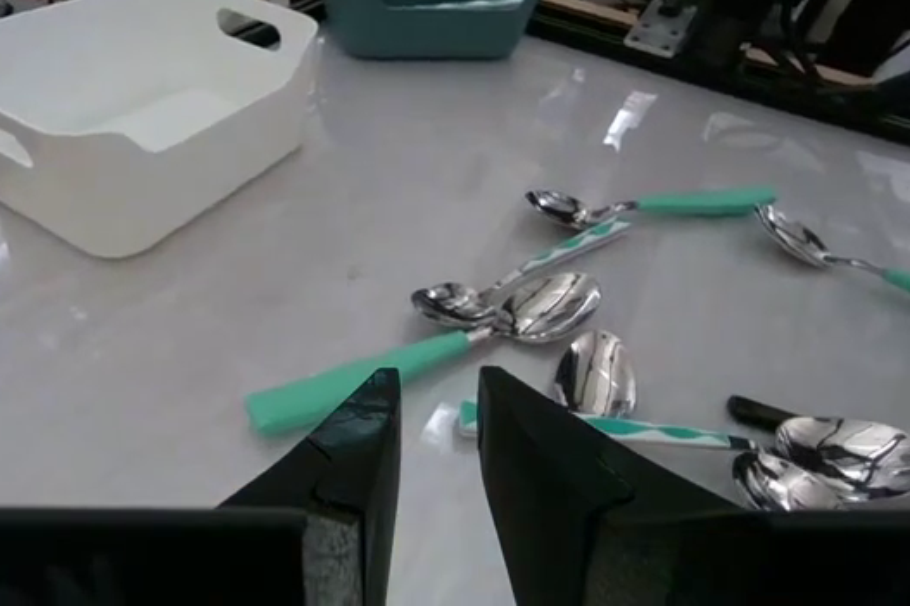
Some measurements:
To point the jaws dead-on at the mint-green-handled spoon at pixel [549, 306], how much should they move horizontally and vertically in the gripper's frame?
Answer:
right: 7.8 centimeters, down: 4.7 centimeters
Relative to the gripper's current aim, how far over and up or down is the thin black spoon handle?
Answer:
right: 17.1 centimeters, down: 8.9 centimeters
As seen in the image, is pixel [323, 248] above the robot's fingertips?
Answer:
yes
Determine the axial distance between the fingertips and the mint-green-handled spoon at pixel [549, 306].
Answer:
roughly 17.6 centimeters
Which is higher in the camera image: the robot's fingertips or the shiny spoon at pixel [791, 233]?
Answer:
the shiny spoon at pixel [791, 233]
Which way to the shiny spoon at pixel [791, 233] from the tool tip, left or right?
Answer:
right
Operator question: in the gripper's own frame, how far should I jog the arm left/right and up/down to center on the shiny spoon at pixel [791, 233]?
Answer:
right: 25.6 centimeters, down: 2.6 centimeters
